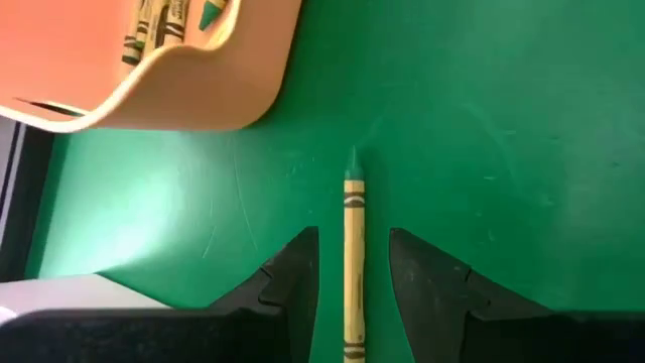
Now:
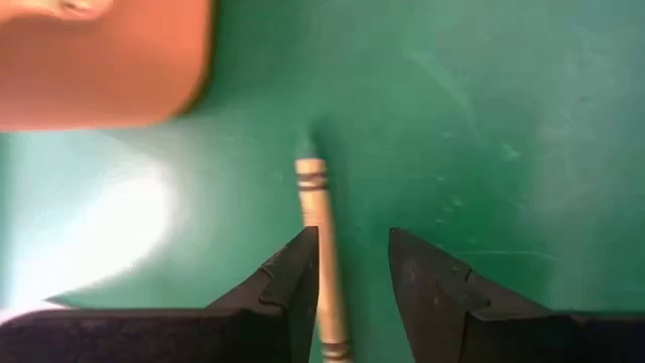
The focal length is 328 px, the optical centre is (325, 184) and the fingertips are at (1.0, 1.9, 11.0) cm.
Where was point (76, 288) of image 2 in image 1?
[125, 265]
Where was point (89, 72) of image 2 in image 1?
[196, 91]
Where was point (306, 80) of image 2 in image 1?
[363, 111]
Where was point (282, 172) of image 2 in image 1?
[331, 187]
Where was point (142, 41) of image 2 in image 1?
[238, 66]
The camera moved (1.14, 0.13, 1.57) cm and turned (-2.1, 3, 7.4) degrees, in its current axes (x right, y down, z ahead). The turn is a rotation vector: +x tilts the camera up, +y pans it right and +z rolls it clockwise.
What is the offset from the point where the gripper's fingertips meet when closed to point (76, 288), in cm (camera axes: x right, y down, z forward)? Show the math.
Match in image 1: (125, 265)
Lens distortion: small
Corrected for the turn = (125, 265) rotated by (2.1, -3, -7.4) degrees = (115, 282)
Parallax in x = 115 - 76 = 39 px
Pixels from centre = 115 - 325 = -210 px
Depth = (focal length * move right - pixels from centre * move ahead) / parallax = (328 * 1.14 - (-210) * 1.57) / 39 = (373.92 - (-329.7)) / 39 = 703.62 / 39 = 18.0 cm
Right of the camera ≈ -13.9 cm
Down from the camera ≈ 5.8 cm
From the fingertips = (right, down, depth) - fingertips = (-13.9, 5.8, 18.0) - (1.0, 1.9, 11.0) = (-14.9, 3.9, 7.0) cm
Between the fingers? no
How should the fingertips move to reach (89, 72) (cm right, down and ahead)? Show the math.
Match in image 1: (196, 91)
Lens distortion: small
Corrected for the turn = (196, 91) rotated by (2.1, -3, -7.4) degrees = (162, 95)
Parallax in x = 162 - 89 = 73 px
Pixels from centre = 162 - 325 = -163 px
Depth = (focal length * move right - pixels from centre * move ahead) / parallax = (328 * 1.14 - (-163) * 1.57) / 73 = (373.92 - (-255.91)) / 73 = 629.83 / 73 = 8.6 cm
Right of the camera = (x - centre x) * depth / focal length = (89 - 325) * 8.6 / 328 = -6.2 cm
Down from the camera = (y - centre y) * depth / focal length = (72 - 184) * 8.6 / 328 = -2.9 cm
From the fingertips = (right, down, depth) - fingertips = (-6.2, -2.9, 8.6) - (1.0, 1.9, 11.0) = (-7.2, -4.8, -2.4) cm
Between the fingers? no
